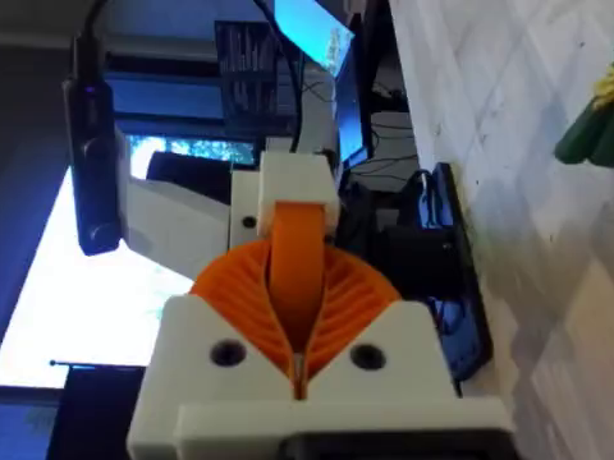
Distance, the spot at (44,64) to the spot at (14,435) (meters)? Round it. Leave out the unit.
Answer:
2.56
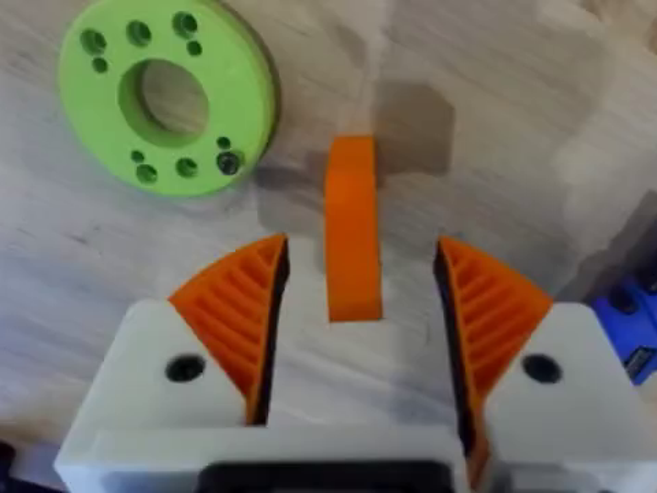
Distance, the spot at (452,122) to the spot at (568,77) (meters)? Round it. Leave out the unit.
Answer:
0.05
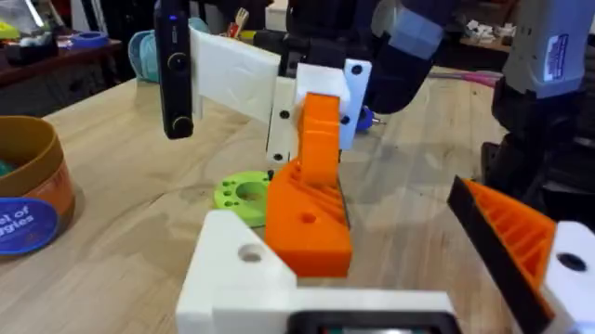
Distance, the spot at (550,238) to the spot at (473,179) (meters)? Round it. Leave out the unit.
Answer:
0.40
